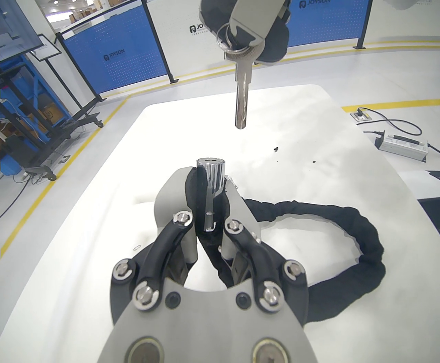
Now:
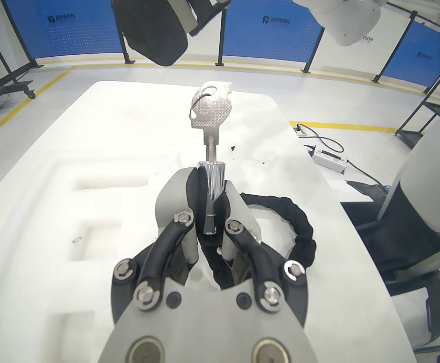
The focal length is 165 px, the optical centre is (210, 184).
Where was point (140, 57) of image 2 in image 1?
[182, 75]
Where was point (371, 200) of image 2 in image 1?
out of view
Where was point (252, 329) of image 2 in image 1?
on the gripper
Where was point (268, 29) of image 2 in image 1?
[308, 13]
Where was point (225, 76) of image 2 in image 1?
[266, 73]
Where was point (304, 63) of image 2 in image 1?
[355, 39]
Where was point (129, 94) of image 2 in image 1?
[173, 112]
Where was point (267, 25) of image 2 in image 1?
[306, 9]
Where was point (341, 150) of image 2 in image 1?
[419, 133]
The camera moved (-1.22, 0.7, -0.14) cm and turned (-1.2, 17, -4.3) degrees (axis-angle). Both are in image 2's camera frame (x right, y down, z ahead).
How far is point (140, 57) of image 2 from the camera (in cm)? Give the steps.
Match in image 1: (182, 75)
Lens distortion: too large to triangulate
Depth by eye ≈ 252.4 cm
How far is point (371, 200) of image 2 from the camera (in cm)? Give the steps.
Match in image 1: out of view, so can't triangulate
Depth by eye ≈ 59.3 cm
